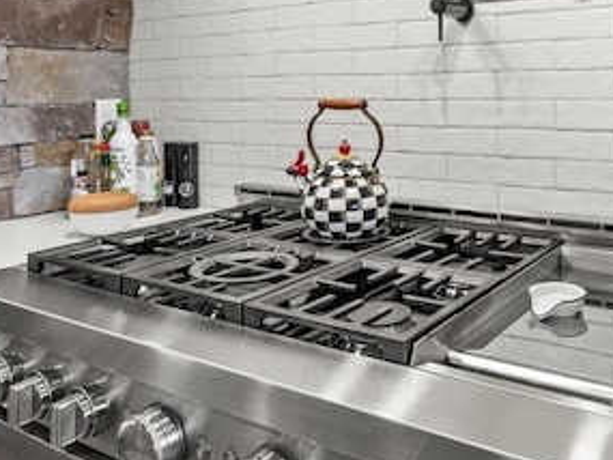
Check the length of the spice bottle at (123, 153). Use m. Round it.
0.2 metres

Which would the camera see as farther away: the spice bottle at (123, 153) or the burner grate at (366, 306)?
the spice bottle

Across, is the spice bottle at (123, 153) bigger than 0.072 metres?
no

